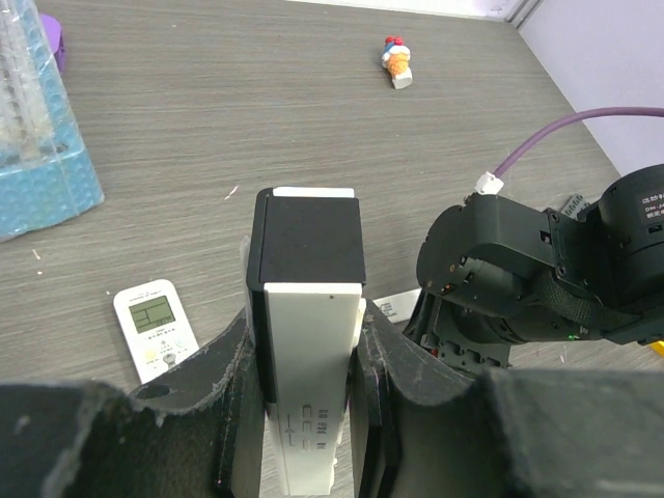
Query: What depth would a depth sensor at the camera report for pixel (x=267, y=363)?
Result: Around 4.0 inches.
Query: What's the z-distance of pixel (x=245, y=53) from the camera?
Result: Estimated at 22.8 inches.
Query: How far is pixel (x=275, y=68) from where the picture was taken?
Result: The camera is 23.0 inches from pixel (x=275, y=68).
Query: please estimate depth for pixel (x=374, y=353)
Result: It's about 3.7 inches away.
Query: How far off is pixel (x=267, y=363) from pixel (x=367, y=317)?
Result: approx 1.2 inches
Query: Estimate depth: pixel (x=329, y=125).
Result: Estimated at 22.5 inches.
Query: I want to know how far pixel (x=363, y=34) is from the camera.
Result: Somewhere near 27.4 inches.
